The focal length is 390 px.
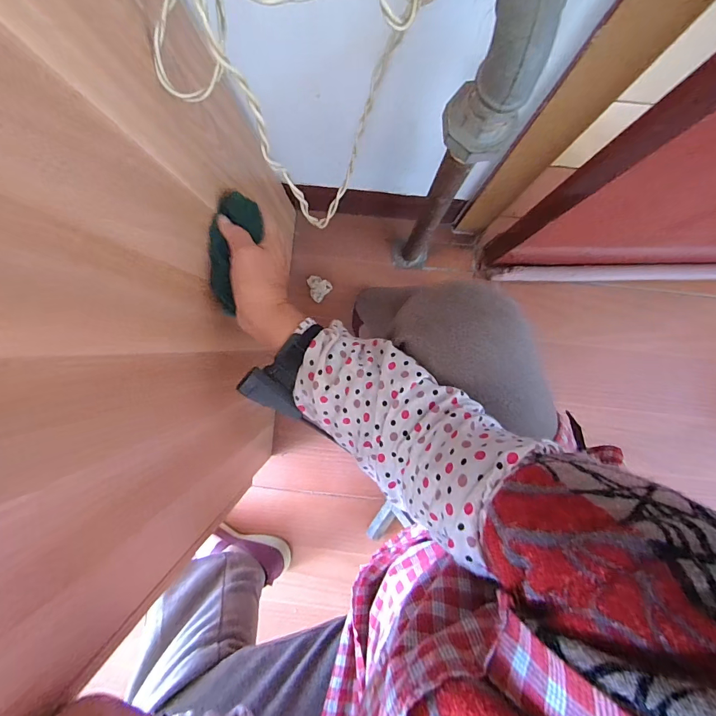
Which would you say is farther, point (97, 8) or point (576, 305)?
point (576, 305)

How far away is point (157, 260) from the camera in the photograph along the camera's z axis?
1.012 feet

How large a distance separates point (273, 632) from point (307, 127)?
0.94 meters

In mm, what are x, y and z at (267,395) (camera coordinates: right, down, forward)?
(-91, 37, 396)

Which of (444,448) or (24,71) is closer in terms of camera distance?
(24,71)

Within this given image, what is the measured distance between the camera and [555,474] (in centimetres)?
23.4

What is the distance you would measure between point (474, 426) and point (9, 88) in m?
0.34

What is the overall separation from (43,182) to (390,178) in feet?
1.63

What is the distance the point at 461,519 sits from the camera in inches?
10.15

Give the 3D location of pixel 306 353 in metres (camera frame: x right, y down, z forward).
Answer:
(-0.048, -0.004, 0.366)

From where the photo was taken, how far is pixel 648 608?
0.487 ft

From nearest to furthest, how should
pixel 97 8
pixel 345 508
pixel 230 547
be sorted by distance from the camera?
1. pixel 97 8
2. pixel 230 547
3. pixel 345 508

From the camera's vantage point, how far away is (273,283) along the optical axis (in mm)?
384

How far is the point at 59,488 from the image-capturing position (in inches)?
9.31

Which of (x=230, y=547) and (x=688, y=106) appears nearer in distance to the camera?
(x=688, y=106)

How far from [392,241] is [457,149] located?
0.47 meters

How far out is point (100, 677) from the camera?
47.4cm

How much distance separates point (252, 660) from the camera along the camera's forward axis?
46.0 cm

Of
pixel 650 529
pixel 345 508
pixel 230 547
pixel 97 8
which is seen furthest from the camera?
pixel 345 508

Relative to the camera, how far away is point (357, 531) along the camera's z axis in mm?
823

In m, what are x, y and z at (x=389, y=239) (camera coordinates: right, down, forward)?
(0.064, -0.240, 0.800)

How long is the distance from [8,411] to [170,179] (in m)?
0.21

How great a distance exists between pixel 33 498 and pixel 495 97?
37.9 cm
